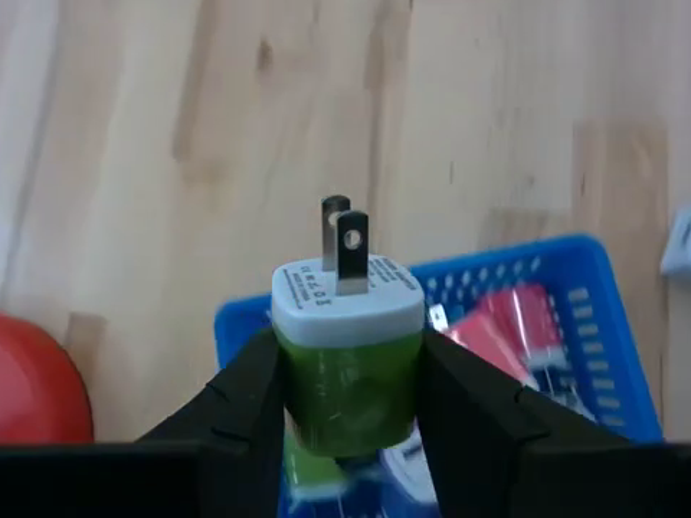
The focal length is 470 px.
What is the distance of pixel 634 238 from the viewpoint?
23.2cm

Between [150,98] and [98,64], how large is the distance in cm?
4.7

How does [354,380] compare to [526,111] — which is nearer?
[354,380]

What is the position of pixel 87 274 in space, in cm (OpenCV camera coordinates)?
(-14.9, 0.9, 25.6)

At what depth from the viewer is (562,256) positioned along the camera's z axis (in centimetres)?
18.1

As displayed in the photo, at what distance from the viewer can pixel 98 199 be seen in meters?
0.264

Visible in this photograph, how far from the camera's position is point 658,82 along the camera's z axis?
245 millimetres

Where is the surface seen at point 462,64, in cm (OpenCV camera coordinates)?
(6.3, -10.6, 25.8)

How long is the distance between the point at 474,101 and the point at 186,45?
17.4 centimetres

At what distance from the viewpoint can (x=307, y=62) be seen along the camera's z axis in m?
0.268

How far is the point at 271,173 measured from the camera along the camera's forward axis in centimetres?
25.6

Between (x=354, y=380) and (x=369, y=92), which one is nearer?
(x=354, y=380)

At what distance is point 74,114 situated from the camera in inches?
10.92

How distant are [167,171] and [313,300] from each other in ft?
0.687

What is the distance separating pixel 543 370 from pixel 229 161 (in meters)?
0.189

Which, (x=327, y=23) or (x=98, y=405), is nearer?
(x=98, y=405)

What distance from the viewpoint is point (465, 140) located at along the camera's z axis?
0.249 meters

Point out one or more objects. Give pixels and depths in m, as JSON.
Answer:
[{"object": "green plug charger", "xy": [347, 377], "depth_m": 0.085}, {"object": "prongs", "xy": [341, 241], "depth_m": 0.088}]
